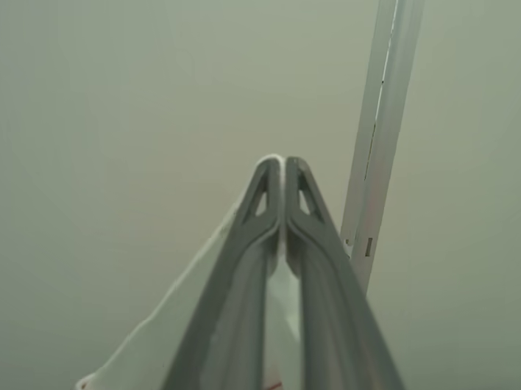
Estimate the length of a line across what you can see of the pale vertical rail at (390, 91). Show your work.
Physical size ≈ 7.1 cm
Edges: (364, 87), (406, 94)
Apparent size = √((406 − 364)² + (94 − 87)²) = 43 px
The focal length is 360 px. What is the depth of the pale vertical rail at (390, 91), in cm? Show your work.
Distance from the camera = focal length × physical size ÷ apparent size = 360 × 7.1 ÷ 43 = 59.4 cm
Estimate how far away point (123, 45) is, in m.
0.46
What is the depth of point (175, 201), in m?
0.52
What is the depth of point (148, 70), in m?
0.47
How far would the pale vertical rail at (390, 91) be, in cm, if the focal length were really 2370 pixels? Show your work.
Distance from the camera = focal length × physical size ÷ apparent size = 2370 × 7.1 ÷ 43 = 391.3 cm
